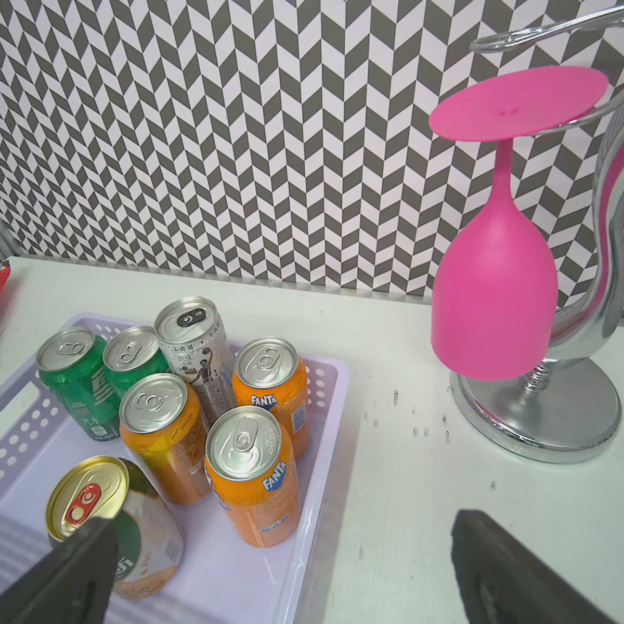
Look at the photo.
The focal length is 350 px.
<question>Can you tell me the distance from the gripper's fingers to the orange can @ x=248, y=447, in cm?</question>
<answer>Close to 14.6 centimetres.</answer>
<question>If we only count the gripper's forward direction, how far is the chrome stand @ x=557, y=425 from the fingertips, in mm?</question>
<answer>194 millimetres ahead.</answer>
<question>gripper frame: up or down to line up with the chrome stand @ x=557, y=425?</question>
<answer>Move down.</answer>
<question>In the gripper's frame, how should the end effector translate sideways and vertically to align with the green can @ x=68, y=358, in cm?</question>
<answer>It's 18.5 centimetres left and 8.2 centimetres down in the gripper's frame.</answer>
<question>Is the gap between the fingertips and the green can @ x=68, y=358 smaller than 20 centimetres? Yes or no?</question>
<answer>No.</answer>
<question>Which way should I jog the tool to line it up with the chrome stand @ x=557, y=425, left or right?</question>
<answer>Right, as far as I can tell.</answer>
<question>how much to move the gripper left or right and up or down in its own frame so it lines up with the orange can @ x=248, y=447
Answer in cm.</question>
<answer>You'd move 1.2 centimetres left and 8.8 centimetres down.</answer>
